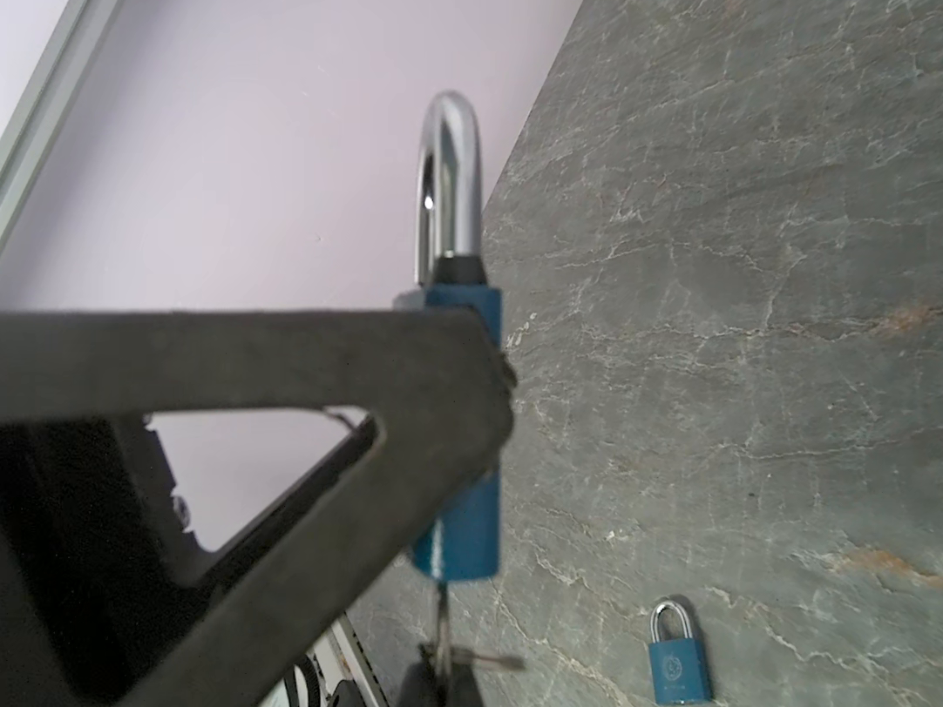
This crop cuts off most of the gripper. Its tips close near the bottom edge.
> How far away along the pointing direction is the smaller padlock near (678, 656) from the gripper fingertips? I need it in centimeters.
12.2 centimeters
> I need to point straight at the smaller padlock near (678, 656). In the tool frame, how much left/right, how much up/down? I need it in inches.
4.5 inches right / 5.9 inches down
